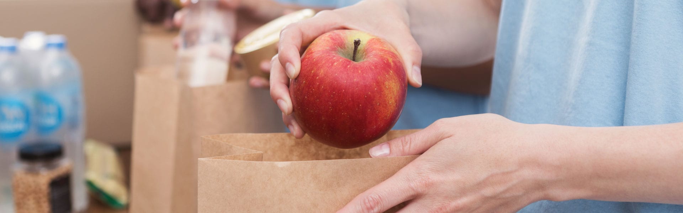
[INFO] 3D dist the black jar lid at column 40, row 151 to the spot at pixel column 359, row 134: 45.3 cm
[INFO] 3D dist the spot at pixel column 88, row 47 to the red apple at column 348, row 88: 72.6 cm
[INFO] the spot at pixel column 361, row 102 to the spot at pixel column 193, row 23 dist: 43.6 cm
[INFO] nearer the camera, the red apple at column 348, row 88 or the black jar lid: the red apple
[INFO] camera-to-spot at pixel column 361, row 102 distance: 54.8 cm
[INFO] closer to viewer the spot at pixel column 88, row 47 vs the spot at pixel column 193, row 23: the spot at pixel column 193, row 23
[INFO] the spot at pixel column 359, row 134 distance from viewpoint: 56.1 cm
